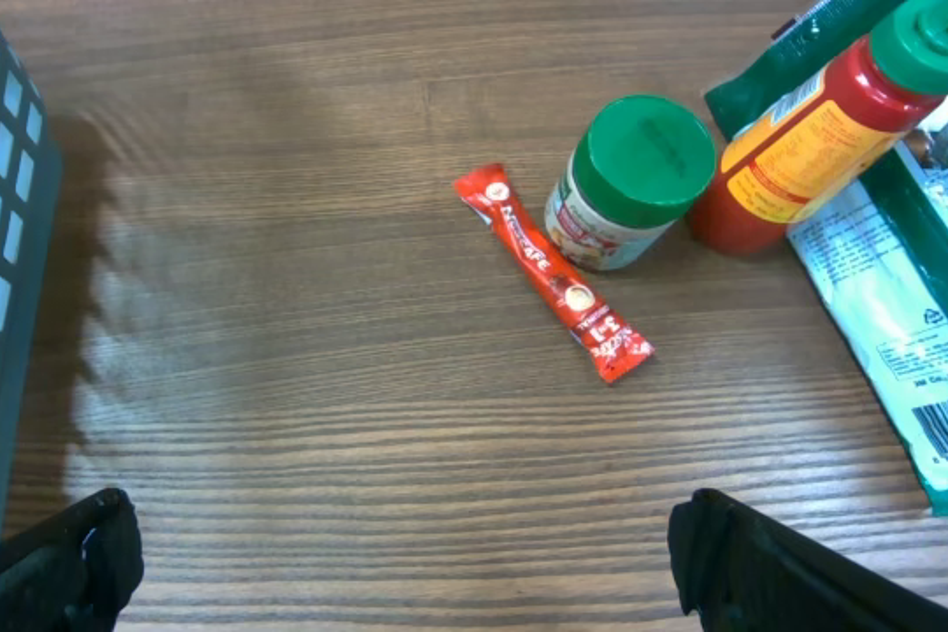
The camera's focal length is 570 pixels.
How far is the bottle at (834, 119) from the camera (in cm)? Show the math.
Real size ≈ 4.7 cm
Edge pixels: (805, 83), (870, 162)
Apparent size = sqrt((870 - 805)^2 + (162 - 83)^2) = 102 px
Depth = focal length * real size / apparent size = 570 * 4.7 / 102 = 26.3 cm
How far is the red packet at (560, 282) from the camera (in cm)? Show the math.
Real size ≈ 15.3 cm
Edge pixels: (470, 174), (631, 367)
Apparent size = sqrt((631 - 470)^2 + (367 - 174)^2) = 251 px
Depth = focal length * real size / apparent size = 570 * 15.3 / 251 = 34.7 cm
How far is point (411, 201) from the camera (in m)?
0.364
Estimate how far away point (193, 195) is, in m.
0.361
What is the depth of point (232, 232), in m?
0.353
